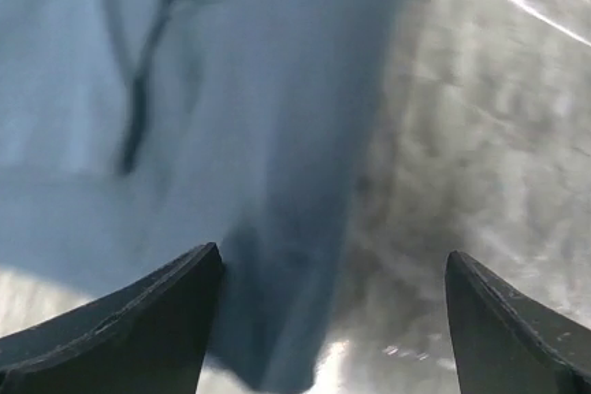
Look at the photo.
The cloth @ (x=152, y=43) is at a depth of 208 mm.
In the left-right direction, the cloth is displaced from the claw by 73 mm to the left.
